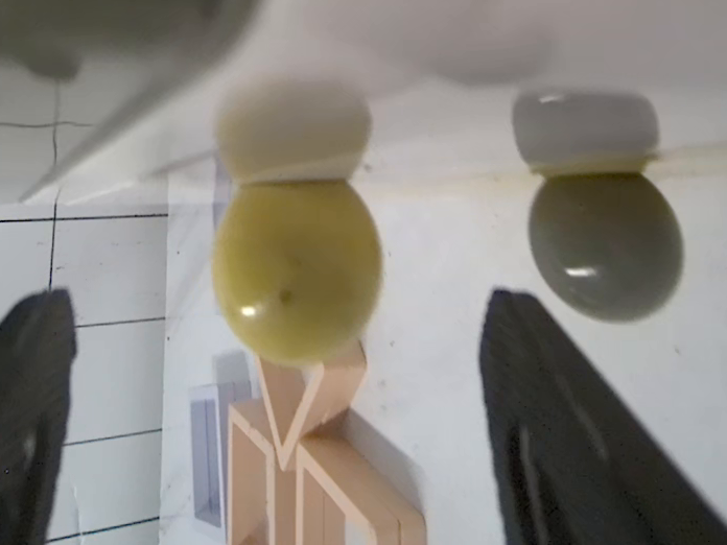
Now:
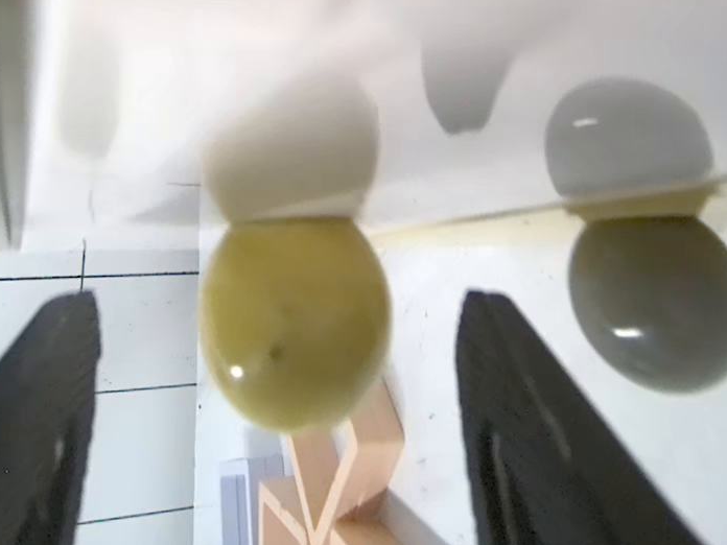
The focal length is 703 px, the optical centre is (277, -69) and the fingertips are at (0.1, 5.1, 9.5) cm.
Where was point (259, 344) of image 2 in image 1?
[269, 288]
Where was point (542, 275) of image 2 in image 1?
[498, 219]
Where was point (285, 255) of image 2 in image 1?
[292, 213]
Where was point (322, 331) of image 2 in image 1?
[325, 278]
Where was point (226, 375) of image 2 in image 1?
[237, 314]
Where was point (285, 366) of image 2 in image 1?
[293, 308]
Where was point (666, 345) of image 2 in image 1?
[611, 282]
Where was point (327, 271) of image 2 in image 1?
[329, 228]
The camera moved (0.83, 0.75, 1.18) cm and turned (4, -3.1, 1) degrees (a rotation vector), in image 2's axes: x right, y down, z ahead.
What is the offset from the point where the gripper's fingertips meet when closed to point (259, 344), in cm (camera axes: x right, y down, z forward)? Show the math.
Same point in image 1: (269, 288)
Lens distortion: small
Without the rotation = (269, 288) rotated by (-4, 3.1, -1) degrees = (314, 352)
Disparity in x = 314 − 259 = 55 px
Pixels from centre = 314 − 277 = 37 px
Depth = (focal length × move right − pixels from centre × move ahead) / disparity = (703 × 0.83 − 37 × 1.18) / 55 = (583.49 − 43.66) / 55 = 539.83 / 55 = 9.8 cm
Right of the camera ≈ -0.2 cm
Down from the camera ≈ 5.4 cm
Offset = (right, down, depth) − fingertips = (-0.2, 5.4, 9.8) − (0.1, 5.1, 9.5) = (-0.3, 0.3, 0.3) cm
Is that point where the fingertips would close? yes
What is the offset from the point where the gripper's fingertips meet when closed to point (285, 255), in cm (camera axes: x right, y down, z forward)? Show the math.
Same point in image 1: (292, 213)
Lens distortion: small
Without the rotation = (292, 213) rotated by (-4, 3.1, -1) degrees = (337, 272)
Disparity in x = 337 − 285 = 52 px
Pixels from centre = 337 − 277 = 60 px
Depth = (focal length × move right − pixels from centre × move ahead) / disparity = (703 × 0.83 − 60 × 1.18) / 52 = (583.49 − 70.8) / 52 = 512.69 / 52 = 9.9 cm
Right of the camera ≈ 0.1 cm
Down from the camera ≈ 4.2 cm
Offset = (right, down, depth) − fingertips = (0.1, 4.2, 9.9) − (0.1, 5.1, 9.5) = (0.0, -0.9, 0.4) cm
Is that point where the fingertips would close? maybe
